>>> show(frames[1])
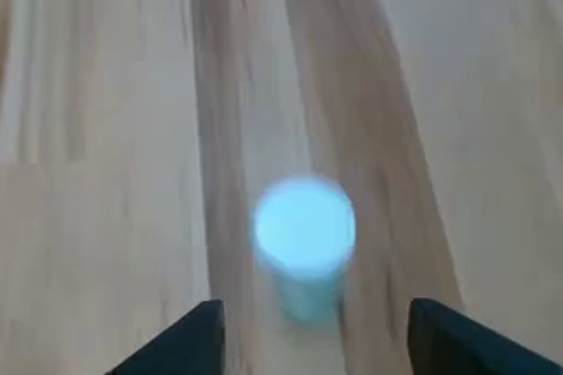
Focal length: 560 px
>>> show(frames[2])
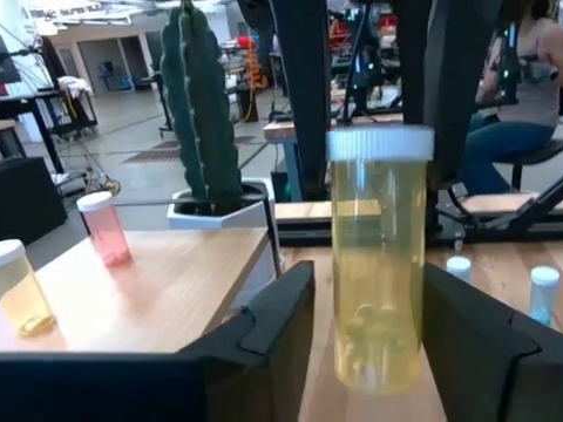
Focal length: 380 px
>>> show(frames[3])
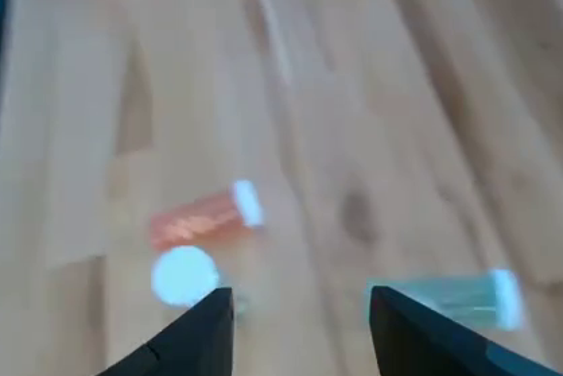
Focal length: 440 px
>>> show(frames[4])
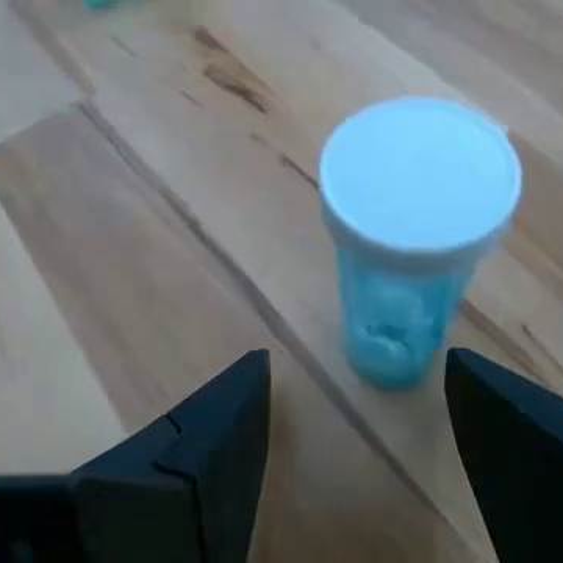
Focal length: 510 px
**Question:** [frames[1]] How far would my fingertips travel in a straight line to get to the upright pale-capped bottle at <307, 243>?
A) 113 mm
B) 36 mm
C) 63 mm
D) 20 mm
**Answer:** B) 36 mm

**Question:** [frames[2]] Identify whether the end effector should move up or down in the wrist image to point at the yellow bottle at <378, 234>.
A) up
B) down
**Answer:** A) up

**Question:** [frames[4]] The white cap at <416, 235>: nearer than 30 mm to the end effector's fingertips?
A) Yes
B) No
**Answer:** B) No

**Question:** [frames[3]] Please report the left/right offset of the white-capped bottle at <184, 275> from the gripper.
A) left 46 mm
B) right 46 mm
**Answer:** A) left 46 mm

